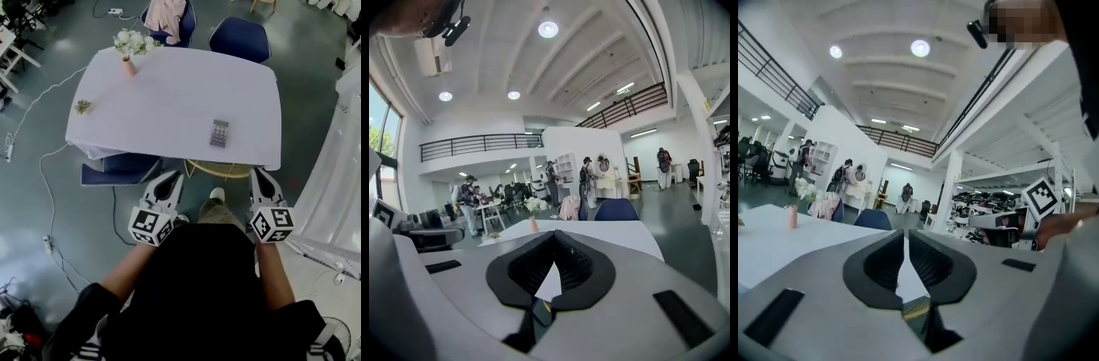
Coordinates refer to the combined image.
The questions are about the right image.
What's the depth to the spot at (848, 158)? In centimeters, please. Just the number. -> 300.8
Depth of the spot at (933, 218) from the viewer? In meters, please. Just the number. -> 3.423
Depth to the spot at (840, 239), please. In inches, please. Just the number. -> 20.1
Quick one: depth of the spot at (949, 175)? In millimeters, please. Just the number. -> 2499
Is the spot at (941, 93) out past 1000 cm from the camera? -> No
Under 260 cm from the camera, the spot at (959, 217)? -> Yes
